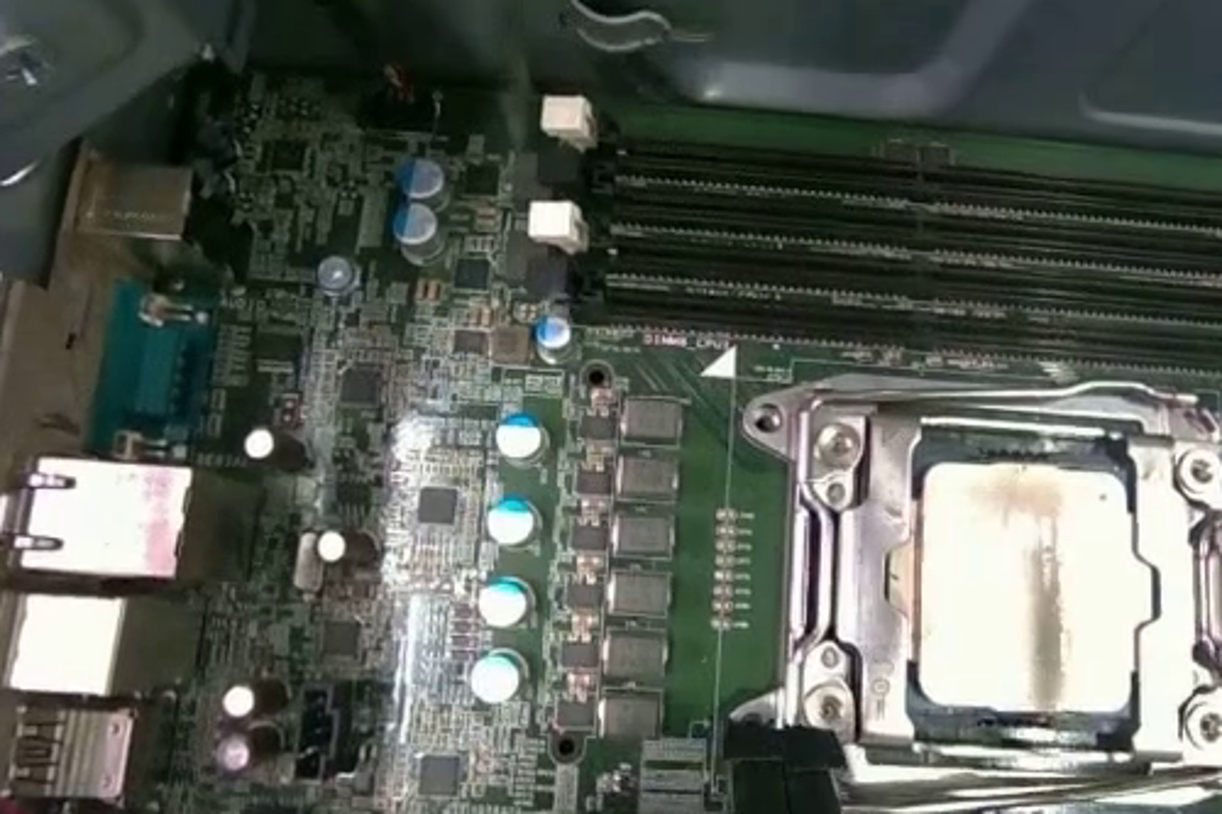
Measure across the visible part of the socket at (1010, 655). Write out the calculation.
True size ≈ 7.7 cm
Opposite edges: (1006, 805), (1018, 388)
Apparent size = √((1018 − 1006)² + (805 − 388)²) = 417 px
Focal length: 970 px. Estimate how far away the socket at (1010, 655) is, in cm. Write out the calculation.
Distance = focal length × true size / apparent size = 970 × 7.7 / 417 = 17.9 cm
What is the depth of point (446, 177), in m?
0.185
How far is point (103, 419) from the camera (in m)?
0.164
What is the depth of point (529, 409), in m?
0.182
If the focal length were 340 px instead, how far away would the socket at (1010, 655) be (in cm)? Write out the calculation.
Distance = focal length × true size / apparent size = 340 × 7.7 / 417 = 6.3 cm
